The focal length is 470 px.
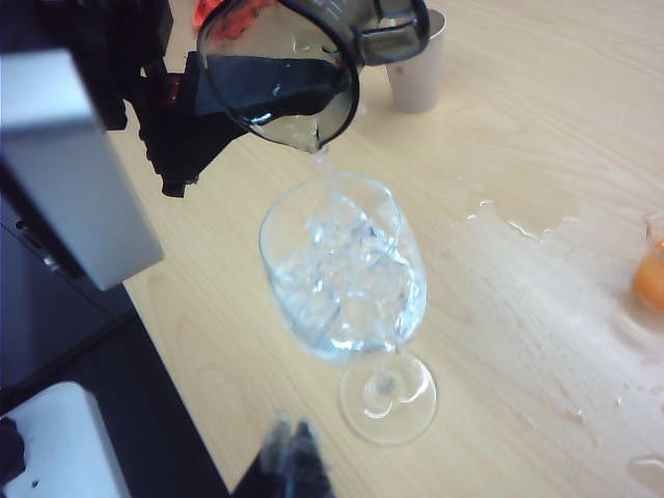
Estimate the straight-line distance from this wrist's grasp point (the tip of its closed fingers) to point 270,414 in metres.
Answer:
0.288

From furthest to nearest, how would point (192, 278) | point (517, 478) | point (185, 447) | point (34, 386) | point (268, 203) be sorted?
1. point (34, 386)
2. point (185, 447)
3. point (268, 203)
4. point (192, 278)
5. point (517, 478)

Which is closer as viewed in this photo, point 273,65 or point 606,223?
point 273,65

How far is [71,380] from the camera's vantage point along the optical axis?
1.339m

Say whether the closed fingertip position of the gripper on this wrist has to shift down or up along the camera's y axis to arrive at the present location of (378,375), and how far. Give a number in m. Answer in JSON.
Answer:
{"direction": "down", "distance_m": 0.061}

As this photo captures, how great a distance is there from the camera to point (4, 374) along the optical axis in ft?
4.090

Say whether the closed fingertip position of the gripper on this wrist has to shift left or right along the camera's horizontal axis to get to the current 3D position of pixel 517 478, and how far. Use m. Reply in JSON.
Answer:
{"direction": "right", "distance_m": 0.124}

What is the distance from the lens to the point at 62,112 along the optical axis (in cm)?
10.5

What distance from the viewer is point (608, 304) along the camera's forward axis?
362 millimetres

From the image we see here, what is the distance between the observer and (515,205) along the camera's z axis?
0.440 m

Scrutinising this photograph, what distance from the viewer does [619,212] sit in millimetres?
412

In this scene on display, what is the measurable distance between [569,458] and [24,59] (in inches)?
13.60

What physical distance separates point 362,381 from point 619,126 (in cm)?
36.2

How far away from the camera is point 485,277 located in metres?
0.400

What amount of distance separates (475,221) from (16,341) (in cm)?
125.3

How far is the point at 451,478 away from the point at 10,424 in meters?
0.378

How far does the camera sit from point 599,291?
1.215 ft

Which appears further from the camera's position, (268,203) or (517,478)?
(268,203)

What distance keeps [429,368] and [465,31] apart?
19.02 inches

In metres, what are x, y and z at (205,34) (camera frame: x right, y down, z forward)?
(-0.047, -0.075, 0.167)

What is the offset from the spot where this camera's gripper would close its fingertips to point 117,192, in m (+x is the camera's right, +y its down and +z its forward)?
(-0.049, -0.052, 0.029)

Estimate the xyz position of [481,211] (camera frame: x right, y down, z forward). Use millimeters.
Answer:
(135, -34, 444)

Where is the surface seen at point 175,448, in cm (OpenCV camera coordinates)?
(-39.6, 49.2, 115.8)

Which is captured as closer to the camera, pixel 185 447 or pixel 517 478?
pixel 517 478

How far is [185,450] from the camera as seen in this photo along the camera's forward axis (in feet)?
3.770

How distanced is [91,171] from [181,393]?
1.046 feet

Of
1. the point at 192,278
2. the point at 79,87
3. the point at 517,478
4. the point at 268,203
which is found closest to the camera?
the point at 79,87
